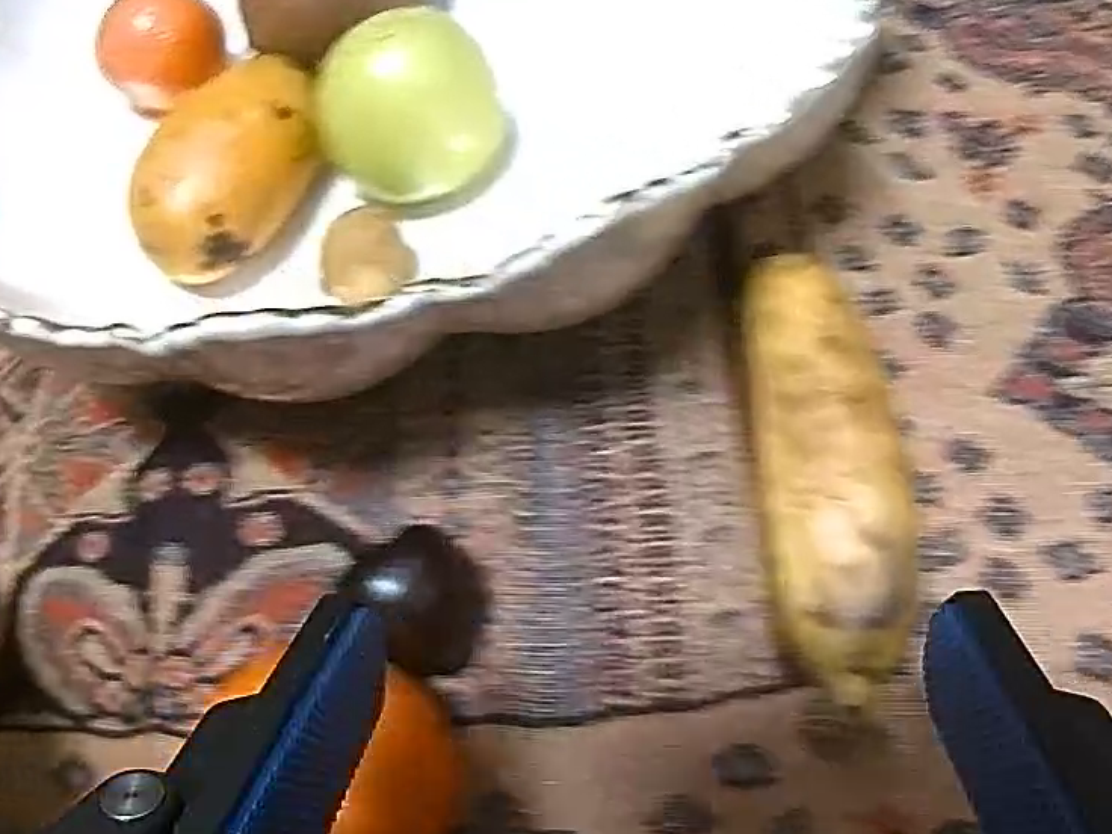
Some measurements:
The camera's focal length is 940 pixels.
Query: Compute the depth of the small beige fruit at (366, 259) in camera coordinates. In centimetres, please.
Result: About 20.5 centimetres from the camera.
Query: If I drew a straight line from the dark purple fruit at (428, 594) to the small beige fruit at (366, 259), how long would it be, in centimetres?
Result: Straight line: 8.2 centimetres.
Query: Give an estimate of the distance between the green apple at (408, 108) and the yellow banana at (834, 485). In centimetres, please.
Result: It comes to 12.9 centimetres.
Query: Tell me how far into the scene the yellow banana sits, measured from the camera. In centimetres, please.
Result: Somewhere near 16.2 centimetres.
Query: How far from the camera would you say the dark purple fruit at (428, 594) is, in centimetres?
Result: Somewhere near 16.3 centimetres.
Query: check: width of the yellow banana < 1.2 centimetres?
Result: no
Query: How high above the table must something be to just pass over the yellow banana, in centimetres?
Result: Its top is 2.4 centimetres up.
